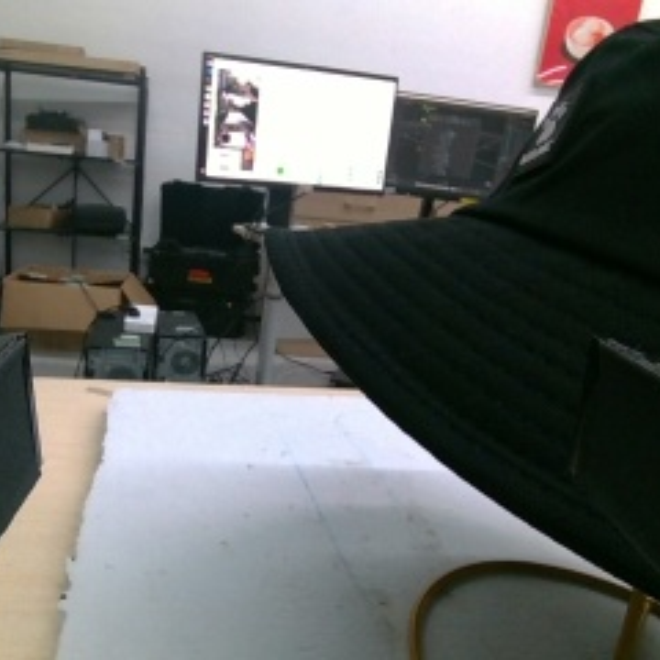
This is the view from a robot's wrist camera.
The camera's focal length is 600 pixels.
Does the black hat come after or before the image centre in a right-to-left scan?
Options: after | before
before
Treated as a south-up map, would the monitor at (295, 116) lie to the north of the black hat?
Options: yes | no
no
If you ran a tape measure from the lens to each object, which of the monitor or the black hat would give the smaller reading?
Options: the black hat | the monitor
the black hat
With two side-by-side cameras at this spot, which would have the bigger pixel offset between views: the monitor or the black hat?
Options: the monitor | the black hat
the black hat
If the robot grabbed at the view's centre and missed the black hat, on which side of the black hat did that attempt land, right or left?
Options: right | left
left
